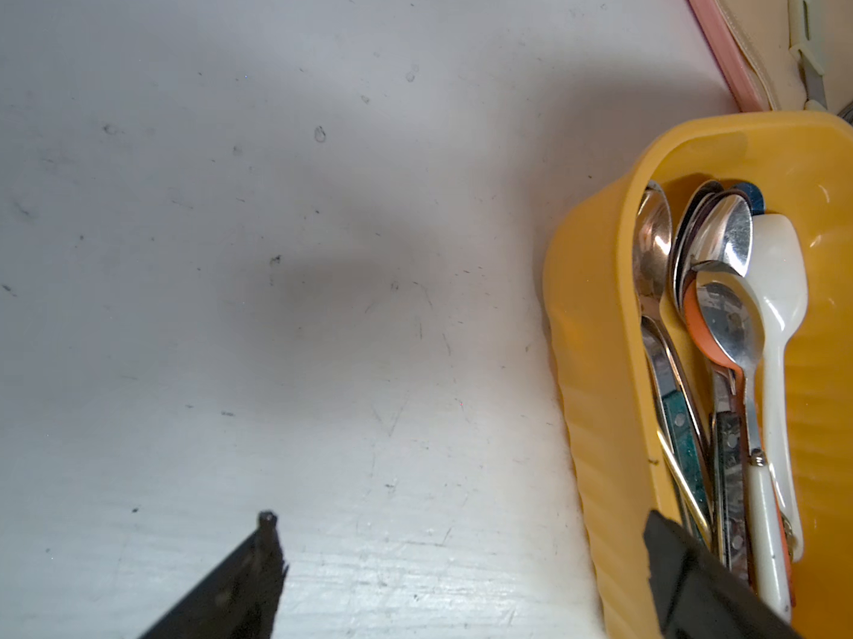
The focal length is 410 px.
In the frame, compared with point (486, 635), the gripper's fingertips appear higher.
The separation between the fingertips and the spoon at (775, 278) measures 8.1 inches.
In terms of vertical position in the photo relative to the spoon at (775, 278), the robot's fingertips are further down.
